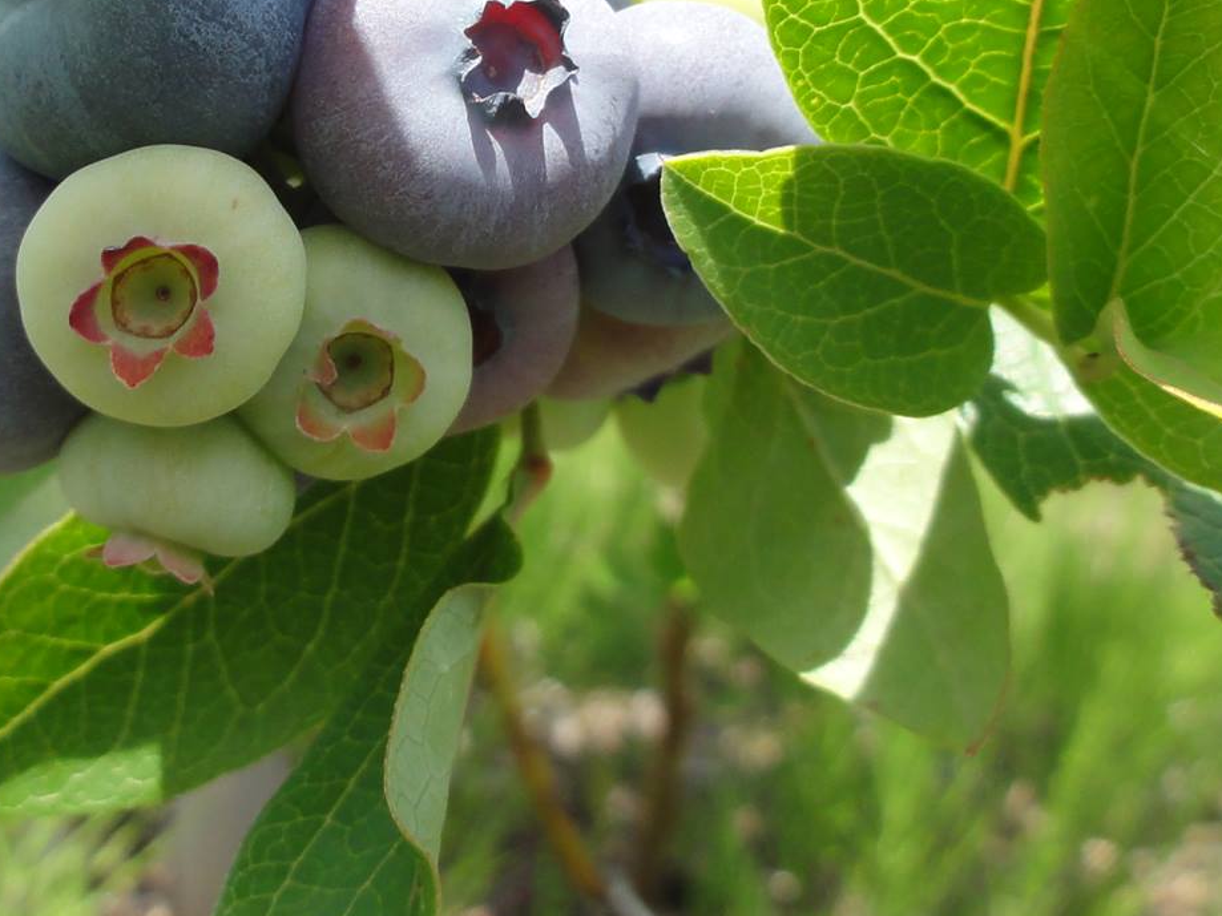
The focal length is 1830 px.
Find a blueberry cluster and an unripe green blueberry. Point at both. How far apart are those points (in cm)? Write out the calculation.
Blueberry cluster: pixel (307, 169), depth ≈ 8.8 cm
Unripe green blueberry: pixel (160, 283), depth ≈ 8.2 cm
Offset across the image ≈ 0.8 cm
Depth offset = 8.8 - 8.2 = 0.6 cm
Distance = √(offset across the image² + depth offset²) = √(0.8² + 0.6²) = 1.0 cm
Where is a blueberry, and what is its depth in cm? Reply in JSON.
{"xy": [141, 5], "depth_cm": 8.1}
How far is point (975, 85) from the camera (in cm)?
9.2
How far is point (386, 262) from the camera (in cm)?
8.6
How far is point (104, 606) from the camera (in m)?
0.10
